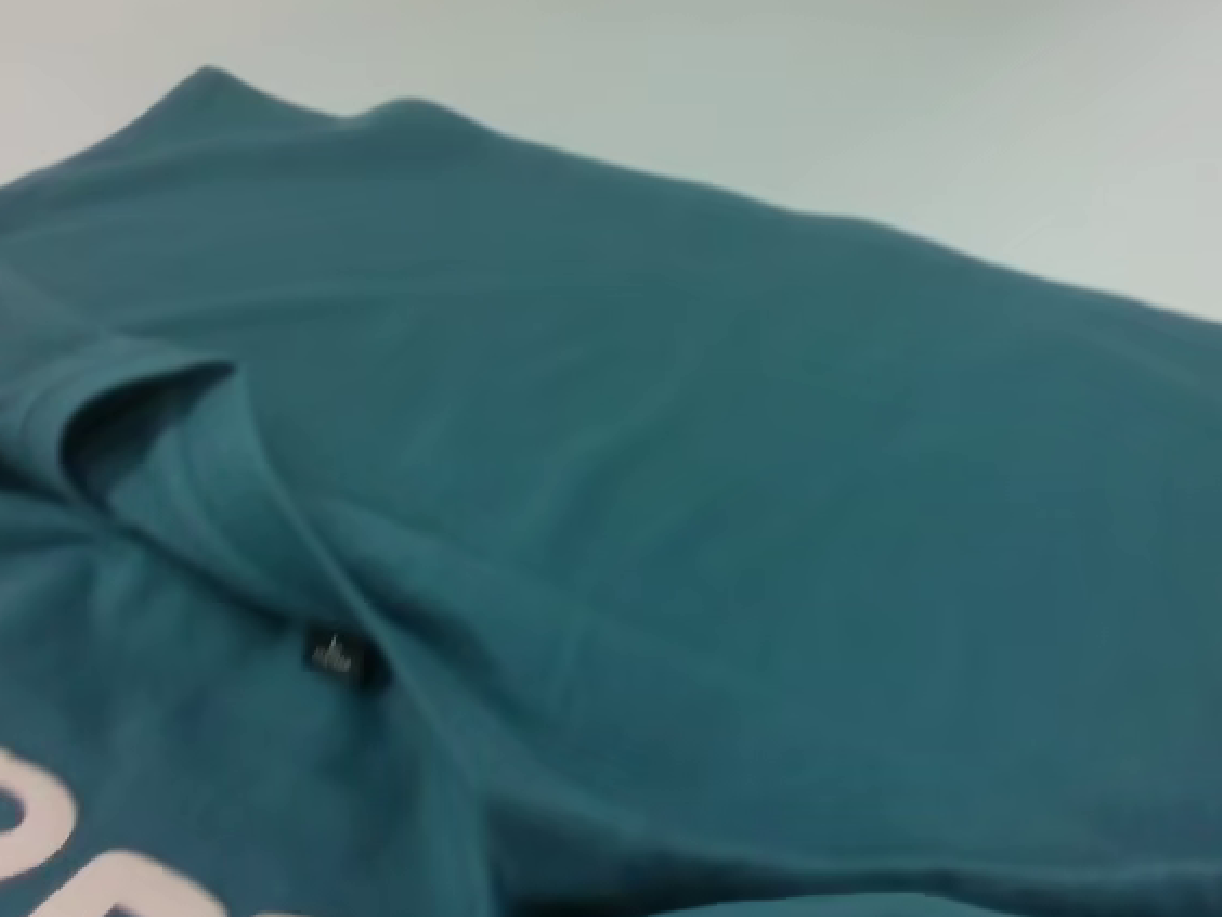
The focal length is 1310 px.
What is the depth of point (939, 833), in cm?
30.4
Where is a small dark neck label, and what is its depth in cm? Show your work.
Pixel: (347, 655)
Endpoints: (307, 645), (387, 671)
Size in pixels = sqrt((387 - 307)^2 + (671 - 645)^2) = 84 px
Physical size ≈ 2.3 cm
Depth = focal length * physical size / size in pixels = 1310 * 2.3 / 84 = 35.9 cm
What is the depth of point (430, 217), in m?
0.532
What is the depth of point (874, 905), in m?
0.275
